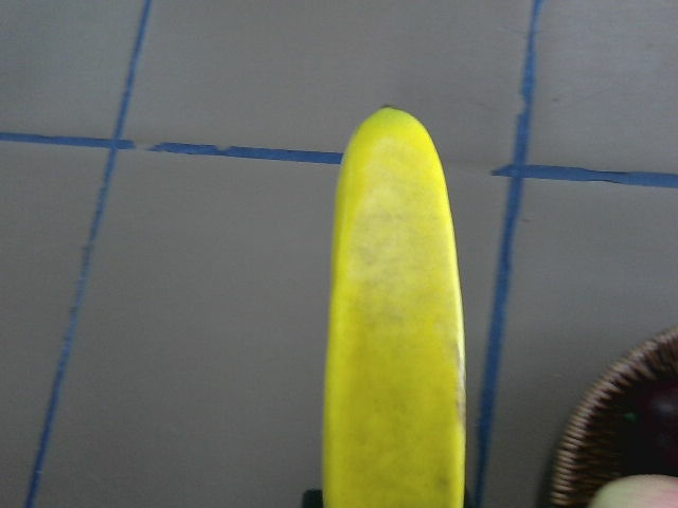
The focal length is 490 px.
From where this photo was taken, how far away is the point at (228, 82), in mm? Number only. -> 477
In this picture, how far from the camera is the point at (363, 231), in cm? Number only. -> 13.1
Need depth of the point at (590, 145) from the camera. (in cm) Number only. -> 35.7
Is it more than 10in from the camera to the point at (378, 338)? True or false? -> false
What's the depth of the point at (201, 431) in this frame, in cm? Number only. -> 42.1
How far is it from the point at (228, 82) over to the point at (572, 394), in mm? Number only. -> 401
